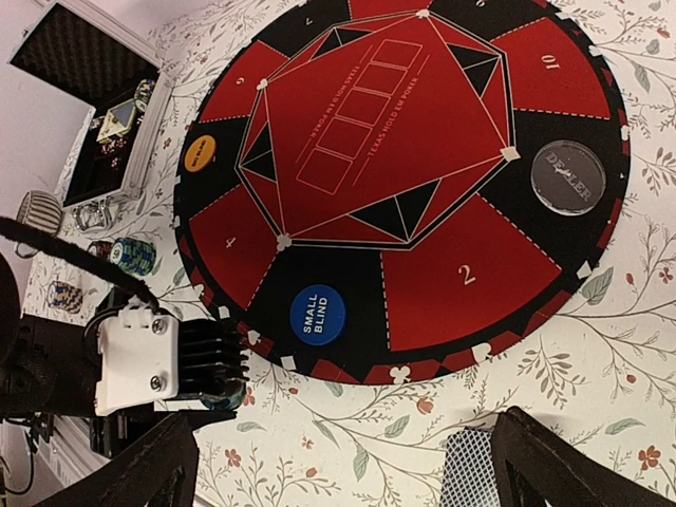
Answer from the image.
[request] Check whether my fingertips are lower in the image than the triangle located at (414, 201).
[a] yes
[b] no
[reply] [a] yes
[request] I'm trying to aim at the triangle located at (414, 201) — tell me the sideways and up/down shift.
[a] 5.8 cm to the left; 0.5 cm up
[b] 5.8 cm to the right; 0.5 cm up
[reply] [b] 5.8 cm to the right; 0.5 cm up
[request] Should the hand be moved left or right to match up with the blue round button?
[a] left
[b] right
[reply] [a] left
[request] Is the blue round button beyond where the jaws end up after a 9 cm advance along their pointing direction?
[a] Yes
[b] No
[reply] [a] Yes
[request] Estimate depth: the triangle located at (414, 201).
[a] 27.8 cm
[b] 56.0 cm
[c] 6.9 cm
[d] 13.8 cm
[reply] [a] 27.8 cm
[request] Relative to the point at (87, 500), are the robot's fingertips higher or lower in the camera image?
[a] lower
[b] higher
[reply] [b] higher
